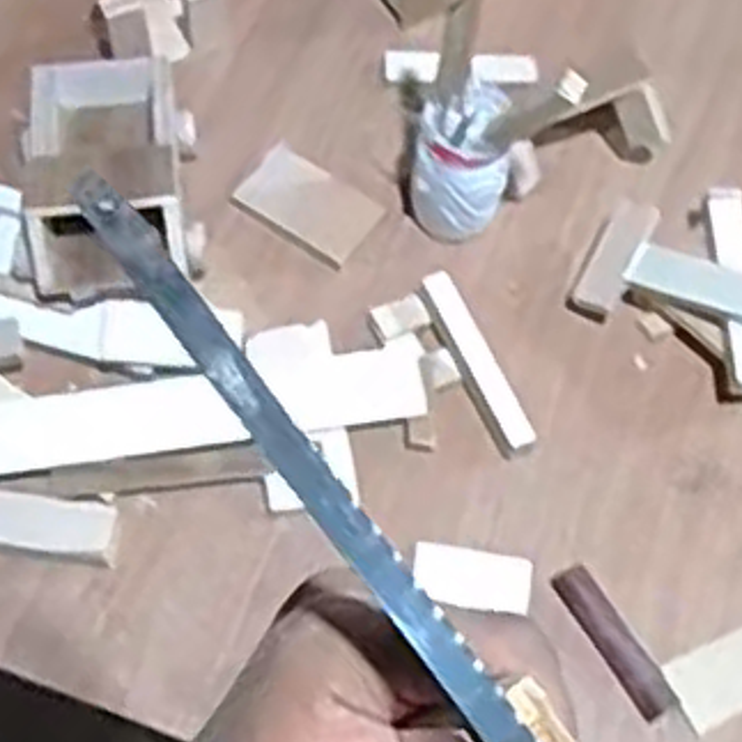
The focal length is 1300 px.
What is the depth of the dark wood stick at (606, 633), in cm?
76.6
